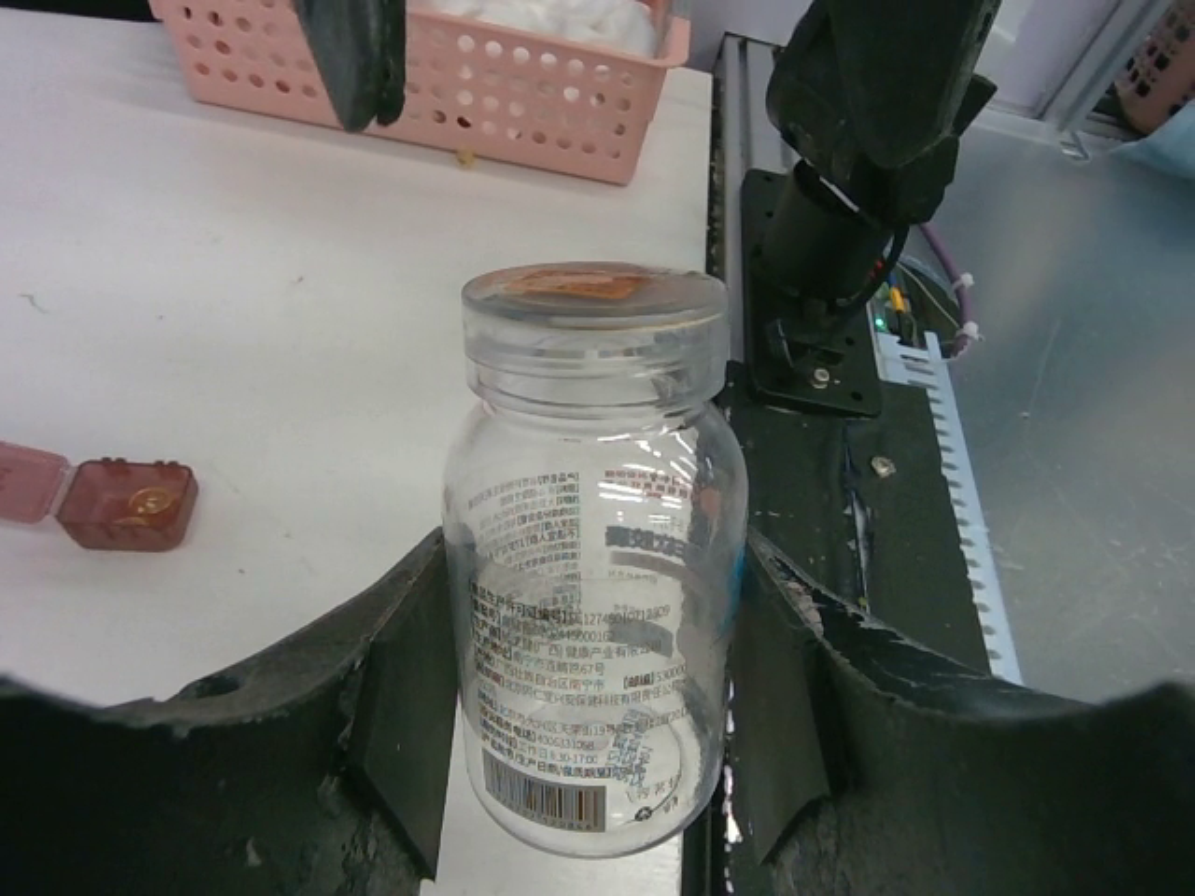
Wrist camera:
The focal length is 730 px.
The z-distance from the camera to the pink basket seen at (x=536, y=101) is 16.1 inches.
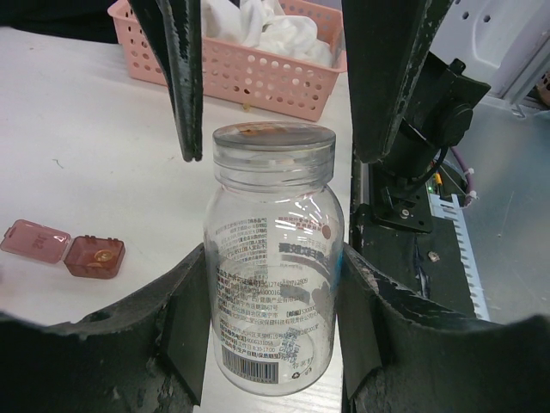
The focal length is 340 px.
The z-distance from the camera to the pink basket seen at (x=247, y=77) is 16.7 inches.
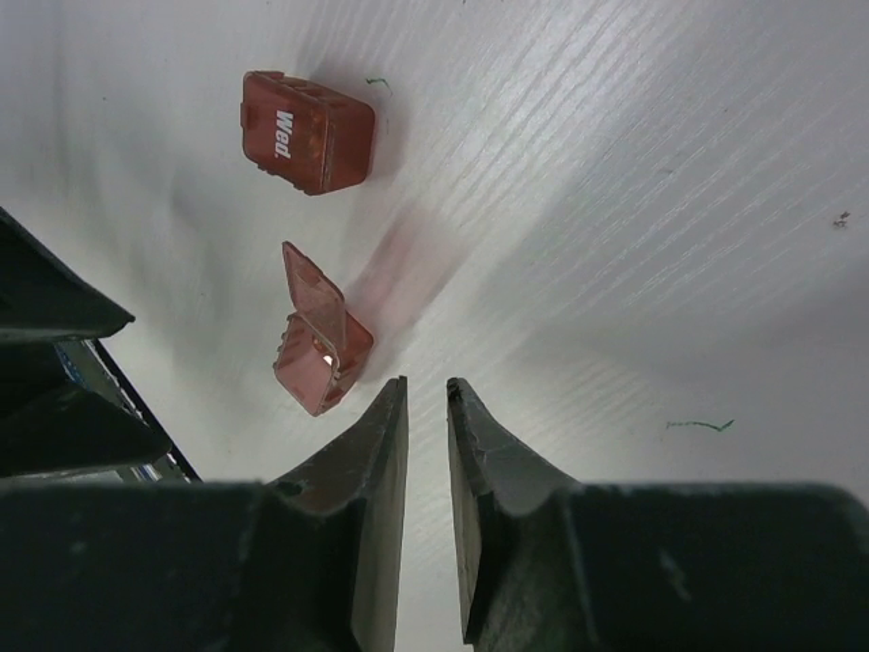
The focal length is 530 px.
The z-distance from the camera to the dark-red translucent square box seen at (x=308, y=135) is 6.1 inches.
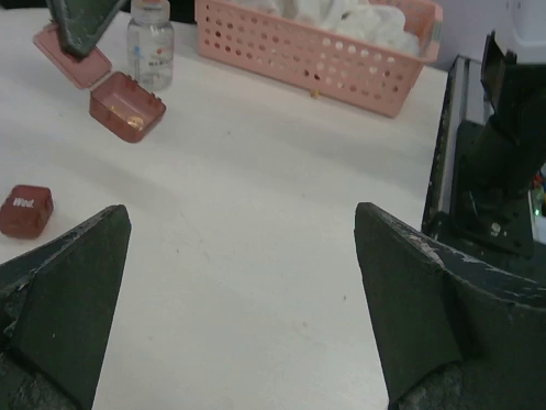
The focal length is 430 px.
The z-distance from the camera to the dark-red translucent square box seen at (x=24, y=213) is 12.0 inches.
